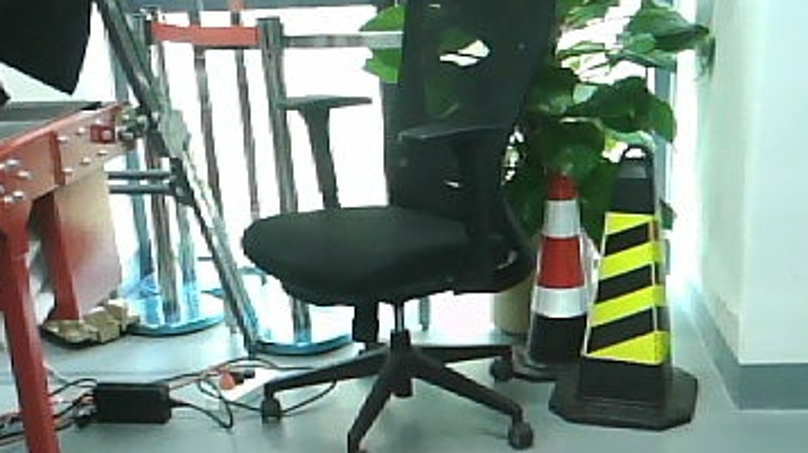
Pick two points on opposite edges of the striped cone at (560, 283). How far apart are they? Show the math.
True size: about 44.8 cm
Edge pixels: (543, 379), (577, 198)
Size in the image = sqrt((577 - 543)^2 + (379 - 198)^2) = 184 px
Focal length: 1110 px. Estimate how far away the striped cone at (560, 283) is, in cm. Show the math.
Distance from the camera = focal length * true size / size in the image = 1110 * 44.8 / 184 = 270.3 cm
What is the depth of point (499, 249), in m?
2.320
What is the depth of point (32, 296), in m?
1.794
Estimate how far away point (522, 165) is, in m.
2.691
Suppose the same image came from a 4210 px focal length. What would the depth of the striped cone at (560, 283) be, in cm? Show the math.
Distance from the camera = focal length * true size / size in the image = 4210 * 44.8 / 184 = 1025.0 cm
